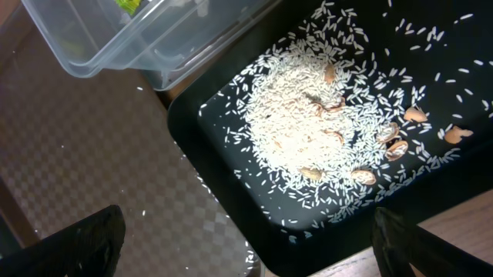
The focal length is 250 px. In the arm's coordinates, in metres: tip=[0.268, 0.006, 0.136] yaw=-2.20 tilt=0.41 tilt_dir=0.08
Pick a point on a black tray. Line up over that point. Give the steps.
Black tray: at (442, 188)
Spot straight below the gripper: (287, 157)
Error right in the image ≈ 0.119 m
Error up in the image ≈ -0.014 m
Image right, in the arm's axes = (cos(yaw), sin(yaw)) = (cos(-2.20), sin(-2.20)) = (-0.589, -0.808)
Image up, in the arm's axes = (-sin(yaw), cos(yaw)) = (0.808, -0.589)
Move = error right × image right + error up × image up = 0.119 × (-0.589, -0.808) + (-0.014) × (0.808, -0.589) = (-0.081, -0.088) m
New position = tip + move = (0.268, 0.006) + (-0.081, -0.088) = (0.187, -0.082) m
Distance to move = √((-0.081)² + (-0.088)²) = 0.120 m
Lined up before the move (within 0.02 m)? 0.120 ≥ 0.02, so no
